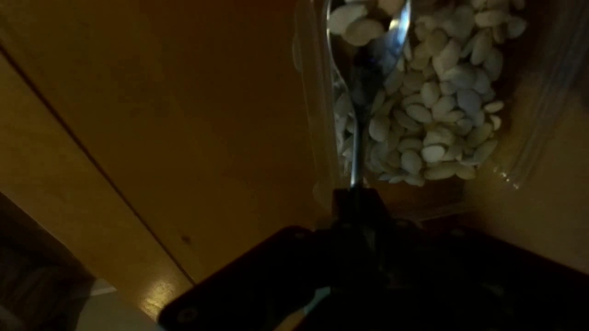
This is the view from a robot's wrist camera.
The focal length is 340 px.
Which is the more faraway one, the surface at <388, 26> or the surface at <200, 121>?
surface at <200, 121>
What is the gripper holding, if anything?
It appears to be holding a shiny metal utensil by its handle.
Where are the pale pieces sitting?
In a clear container
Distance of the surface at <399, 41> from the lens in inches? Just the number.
5.4
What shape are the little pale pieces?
They are mostly flattened ovals.
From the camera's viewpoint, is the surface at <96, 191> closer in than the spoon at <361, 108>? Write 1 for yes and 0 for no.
0
